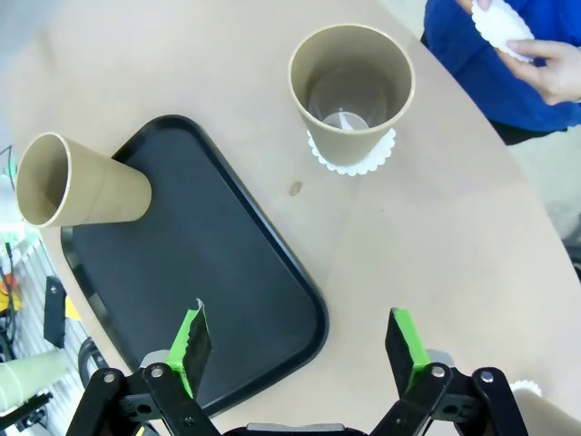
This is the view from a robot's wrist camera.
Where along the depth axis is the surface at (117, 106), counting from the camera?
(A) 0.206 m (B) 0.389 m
(B)
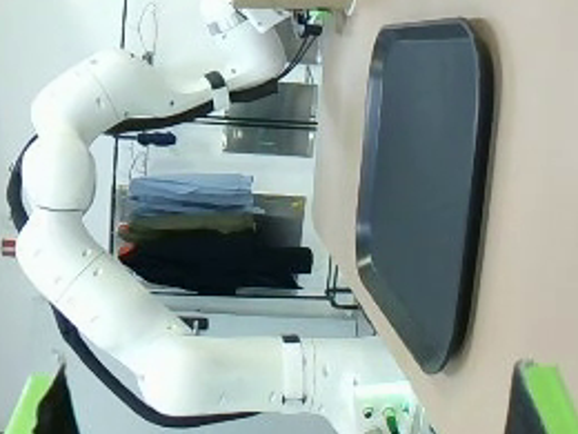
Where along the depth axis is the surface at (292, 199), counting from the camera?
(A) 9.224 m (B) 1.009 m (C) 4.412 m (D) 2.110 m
(C)
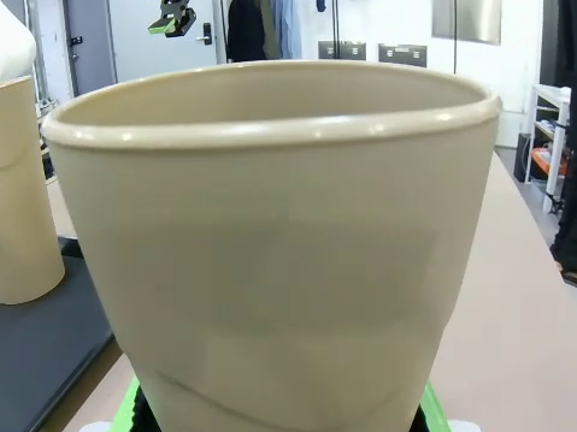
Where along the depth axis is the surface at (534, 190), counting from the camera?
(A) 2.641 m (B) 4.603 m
(A)
